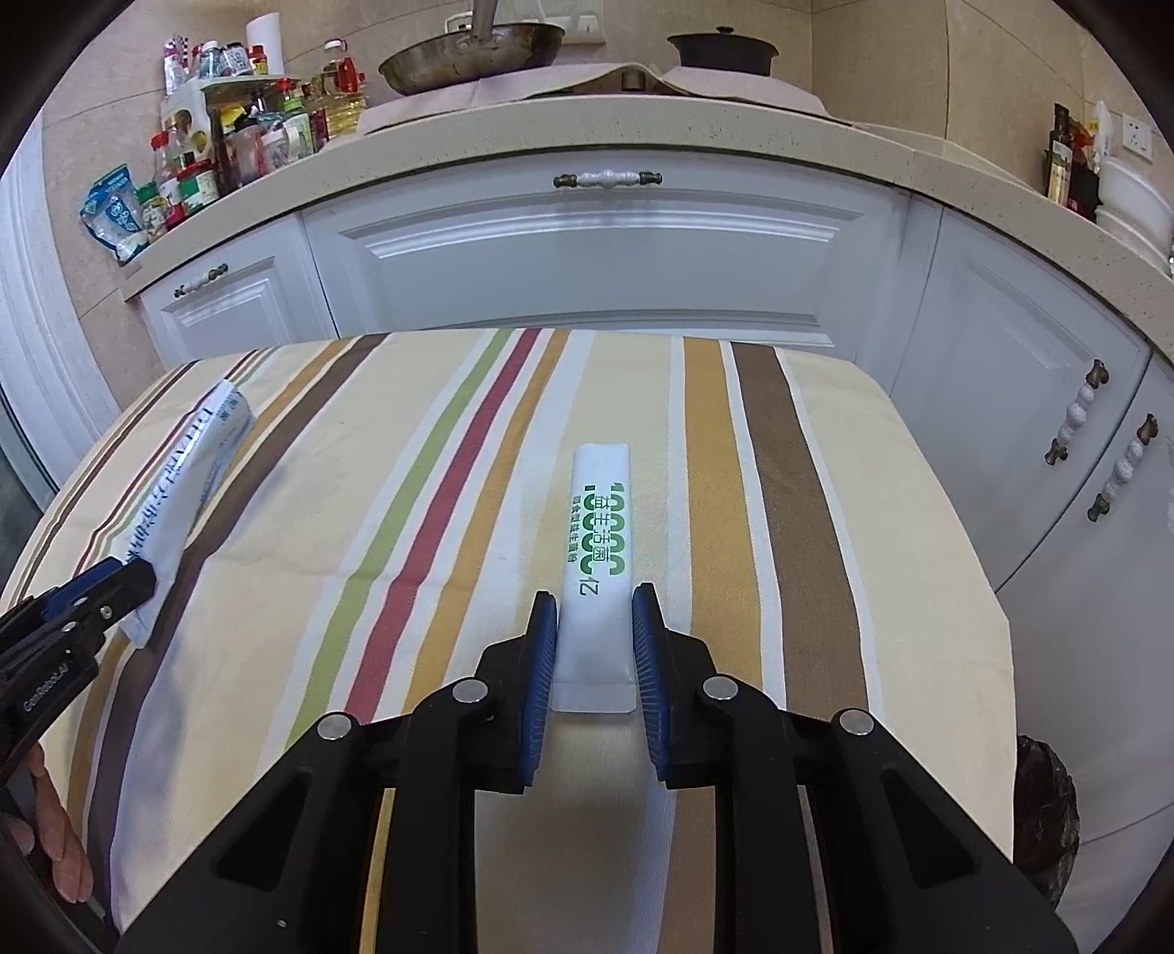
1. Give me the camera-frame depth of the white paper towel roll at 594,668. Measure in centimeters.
11.4
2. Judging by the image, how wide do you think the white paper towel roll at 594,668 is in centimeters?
1.9
